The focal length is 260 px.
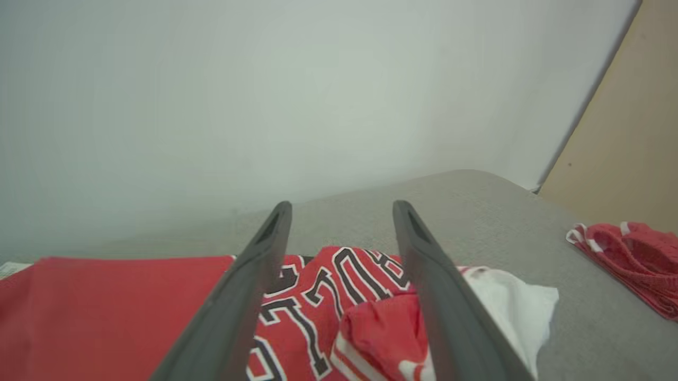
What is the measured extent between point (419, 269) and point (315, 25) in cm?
41.1

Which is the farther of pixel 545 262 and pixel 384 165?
pixel 384 165

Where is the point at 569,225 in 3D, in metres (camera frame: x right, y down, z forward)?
(0.381, 0.038, 0.407)

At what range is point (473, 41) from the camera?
0.525m

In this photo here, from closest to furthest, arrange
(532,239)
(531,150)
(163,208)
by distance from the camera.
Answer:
(532,239) < (163,208) < (531,150)

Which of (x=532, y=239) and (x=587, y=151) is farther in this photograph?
(x=587, y=151)

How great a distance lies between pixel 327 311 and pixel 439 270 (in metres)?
0.135

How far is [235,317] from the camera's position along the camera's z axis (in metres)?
0.064

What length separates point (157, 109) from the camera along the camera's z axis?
1.079 ft

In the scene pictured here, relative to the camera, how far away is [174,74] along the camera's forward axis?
320 mm

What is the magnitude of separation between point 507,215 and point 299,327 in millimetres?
379

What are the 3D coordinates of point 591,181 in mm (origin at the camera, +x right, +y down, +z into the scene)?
(833, -70, 801)

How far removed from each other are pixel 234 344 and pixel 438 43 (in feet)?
1.945

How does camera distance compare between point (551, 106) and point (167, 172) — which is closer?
point (167, 172)

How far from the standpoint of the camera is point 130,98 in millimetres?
309

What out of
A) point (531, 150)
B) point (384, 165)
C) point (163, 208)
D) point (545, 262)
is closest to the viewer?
point (545, 262)

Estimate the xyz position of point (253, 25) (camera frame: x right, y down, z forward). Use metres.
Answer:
(-0.115, -0.239, 0.335)

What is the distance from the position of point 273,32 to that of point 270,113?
0.113 meters

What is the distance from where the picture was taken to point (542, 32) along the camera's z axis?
2.012ft

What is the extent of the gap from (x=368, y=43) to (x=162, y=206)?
0.428 m

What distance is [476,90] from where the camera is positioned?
0.609 metres

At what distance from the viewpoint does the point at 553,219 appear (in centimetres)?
41.7

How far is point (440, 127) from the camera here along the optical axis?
2.010ft
